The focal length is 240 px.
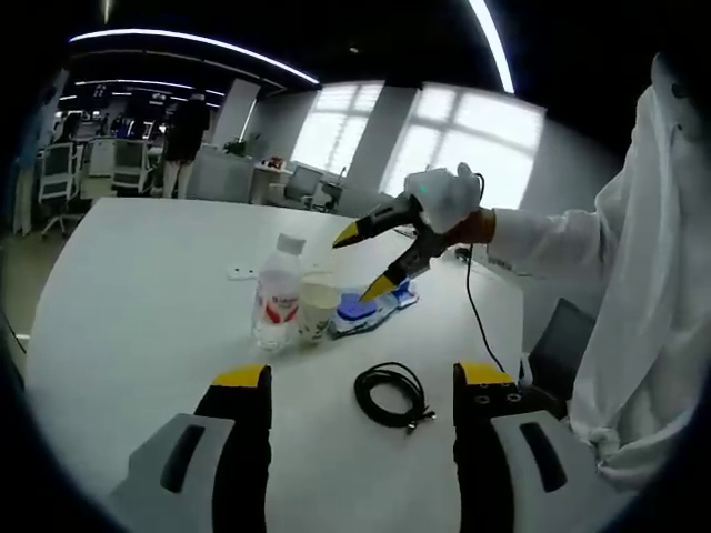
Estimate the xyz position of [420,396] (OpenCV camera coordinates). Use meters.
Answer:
(0.087, 0.199, 0.303)

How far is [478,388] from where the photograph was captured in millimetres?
80

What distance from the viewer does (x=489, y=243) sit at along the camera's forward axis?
0.956 feet

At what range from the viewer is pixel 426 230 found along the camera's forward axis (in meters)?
0.283

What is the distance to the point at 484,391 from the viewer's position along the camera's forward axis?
7.7cm

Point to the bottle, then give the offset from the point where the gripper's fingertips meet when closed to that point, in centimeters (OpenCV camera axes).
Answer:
[277, 293], offset (-9.8, -1.6, 14.0)

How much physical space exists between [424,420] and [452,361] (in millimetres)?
193

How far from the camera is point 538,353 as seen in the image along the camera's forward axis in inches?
33.66

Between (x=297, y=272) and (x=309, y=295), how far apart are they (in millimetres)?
88

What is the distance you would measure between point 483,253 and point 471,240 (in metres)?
2.204

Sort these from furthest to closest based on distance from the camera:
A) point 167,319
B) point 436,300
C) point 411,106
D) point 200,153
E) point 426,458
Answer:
point 411,106 > point 200,153 > point 436,300 > point 167,319 > point 426,458

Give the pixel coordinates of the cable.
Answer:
(391, 396)

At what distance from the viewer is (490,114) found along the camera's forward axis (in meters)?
2.017

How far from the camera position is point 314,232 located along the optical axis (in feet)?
3.011

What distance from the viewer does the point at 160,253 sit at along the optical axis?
37.7 centimetres

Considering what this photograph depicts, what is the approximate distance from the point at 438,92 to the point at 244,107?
4503 millimetres

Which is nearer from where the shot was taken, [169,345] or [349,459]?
[349,459]

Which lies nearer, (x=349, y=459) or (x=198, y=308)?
(x=349, y=459)

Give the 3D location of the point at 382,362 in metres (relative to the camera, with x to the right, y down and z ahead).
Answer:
(0.035, 0.168, 0.376)
